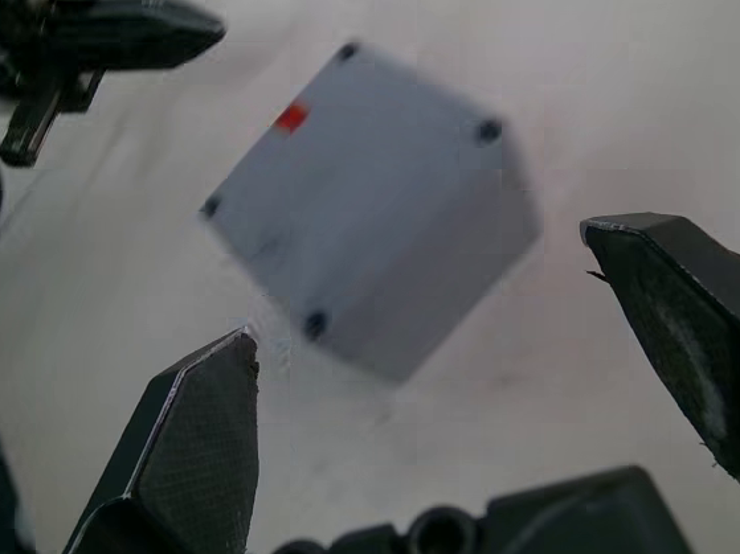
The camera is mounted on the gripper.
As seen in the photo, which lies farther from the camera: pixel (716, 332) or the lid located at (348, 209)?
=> the lid located at (348, 209)
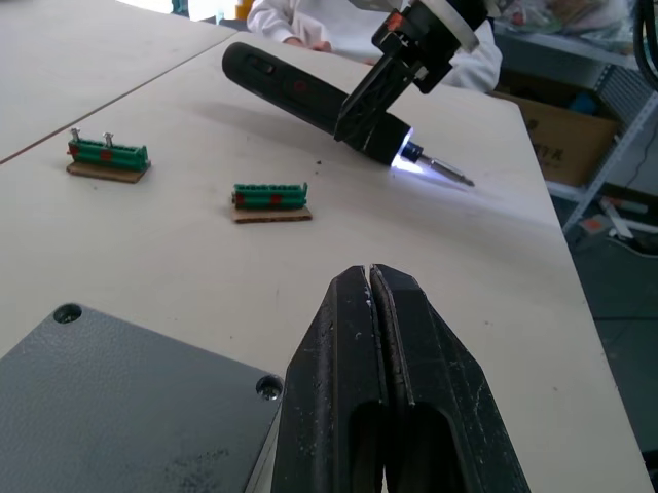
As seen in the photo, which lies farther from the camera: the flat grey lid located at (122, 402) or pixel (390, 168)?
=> pixel (390, 168)
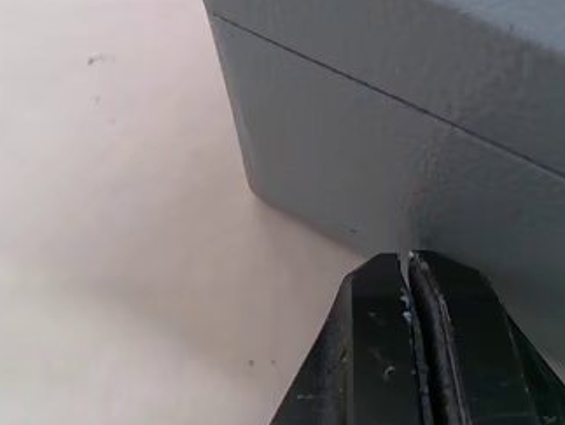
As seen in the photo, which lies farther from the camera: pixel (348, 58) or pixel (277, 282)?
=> pixel (277, 282)
